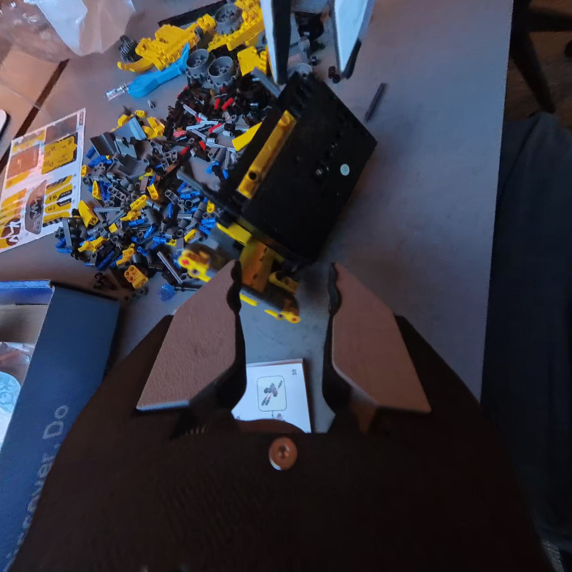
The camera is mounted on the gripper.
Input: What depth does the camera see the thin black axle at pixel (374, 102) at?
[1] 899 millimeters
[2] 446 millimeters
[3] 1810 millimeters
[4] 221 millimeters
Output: [4] 221 millimeters
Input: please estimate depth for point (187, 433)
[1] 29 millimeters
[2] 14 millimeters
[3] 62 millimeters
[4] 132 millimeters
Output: [3] 62 millimeters
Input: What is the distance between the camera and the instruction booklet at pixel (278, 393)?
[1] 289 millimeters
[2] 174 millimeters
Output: [2] 174 millimeters
